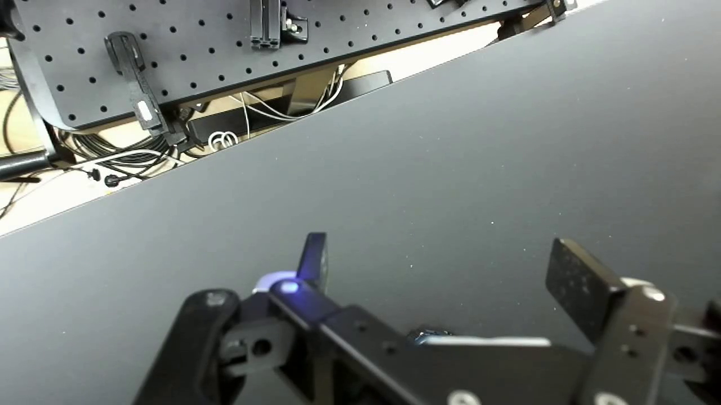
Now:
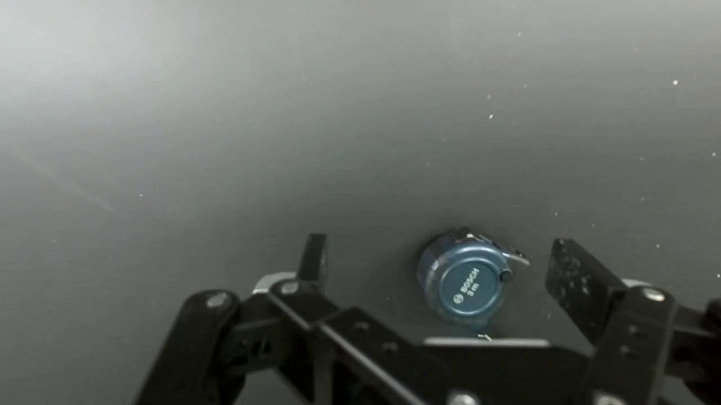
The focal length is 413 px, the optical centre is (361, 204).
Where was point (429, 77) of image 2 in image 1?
[376, 255]
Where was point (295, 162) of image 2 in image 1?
hidden
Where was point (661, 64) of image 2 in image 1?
[484, 214]
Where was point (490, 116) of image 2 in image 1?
[412, 264]
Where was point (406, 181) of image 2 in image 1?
[380, 312]
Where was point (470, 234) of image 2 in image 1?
[423, 330]
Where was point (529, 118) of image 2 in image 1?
[432, 259]
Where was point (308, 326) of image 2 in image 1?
on the gripper
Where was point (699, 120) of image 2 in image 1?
[513, 234]
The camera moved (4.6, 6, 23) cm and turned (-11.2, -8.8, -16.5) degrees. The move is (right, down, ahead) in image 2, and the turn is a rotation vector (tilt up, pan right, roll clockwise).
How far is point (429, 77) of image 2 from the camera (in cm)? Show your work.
Match in image 1: (376, 255)
Lens distortion: small
Without the rotation = (376, 255) rotated by (11.2, 8.8, 16.5) degrees = (436, 186)
Parallax in y = 186 − 77 = 109 px
Pixels from centre = 186 − 204 = -18 px
Depth = (focal length × move down − pixels from centre × move ahead) ÷ parallax = (413 × 6 − (-18) × 23) ÷ 109 = (2478 − (-414)) ÷ 109 = 2892 ÷ 109 = 26.5 cm
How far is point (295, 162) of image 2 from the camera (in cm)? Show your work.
Match in image 1: hidden, so can't triangulate
Estimated depth ≈ 27.6 cm
